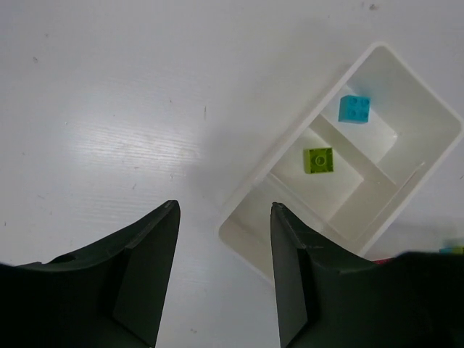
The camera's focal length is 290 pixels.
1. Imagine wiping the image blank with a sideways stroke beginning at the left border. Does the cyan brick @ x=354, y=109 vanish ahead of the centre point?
no
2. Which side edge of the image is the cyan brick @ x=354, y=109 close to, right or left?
right
